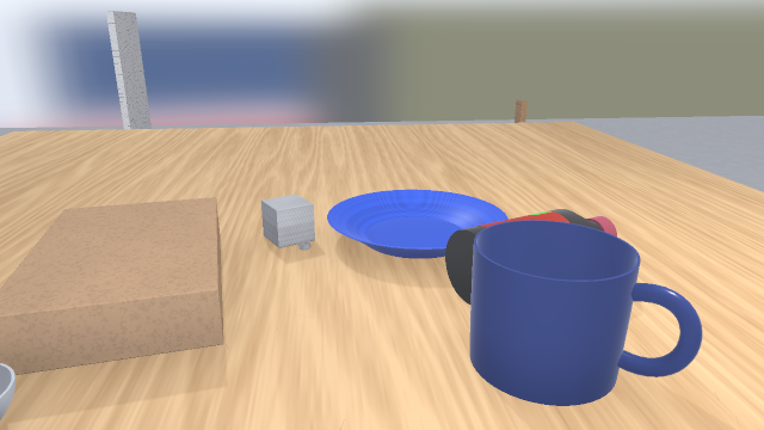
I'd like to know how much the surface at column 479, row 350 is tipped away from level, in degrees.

About 88 degrees.

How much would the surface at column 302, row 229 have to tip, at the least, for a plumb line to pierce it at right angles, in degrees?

About 90 degrees.

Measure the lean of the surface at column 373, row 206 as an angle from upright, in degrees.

About 59 degrees.

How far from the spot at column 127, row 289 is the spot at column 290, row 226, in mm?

About 182 millimeters.

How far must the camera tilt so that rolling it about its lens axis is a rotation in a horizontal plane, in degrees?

About 71 degrees.

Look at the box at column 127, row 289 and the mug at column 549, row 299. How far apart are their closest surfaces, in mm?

About 153 millimeters.

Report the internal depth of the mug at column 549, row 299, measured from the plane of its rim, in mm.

About 70 millimeters.

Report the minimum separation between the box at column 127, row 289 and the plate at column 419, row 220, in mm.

About 96 millimeters.

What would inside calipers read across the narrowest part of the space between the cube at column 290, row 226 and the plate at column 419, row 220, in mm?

About 12 millimeters.

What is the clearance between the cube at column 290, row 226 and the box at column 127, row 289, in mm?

About 40 millimeters.

